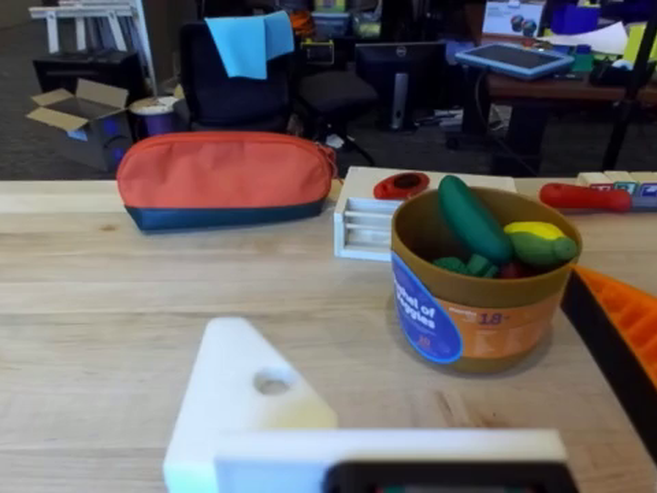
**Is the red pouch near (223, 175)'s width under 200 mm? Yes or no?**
Yes

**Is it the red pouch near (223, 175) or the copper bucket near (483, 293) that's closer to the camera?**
copper bucket

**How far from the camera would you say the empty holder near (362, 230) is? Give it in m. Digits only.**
0.515

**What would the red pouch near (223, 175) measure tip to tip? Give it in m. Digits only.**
0.239

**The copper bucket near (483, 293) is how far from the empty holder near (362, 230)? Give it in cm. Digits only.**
20.6

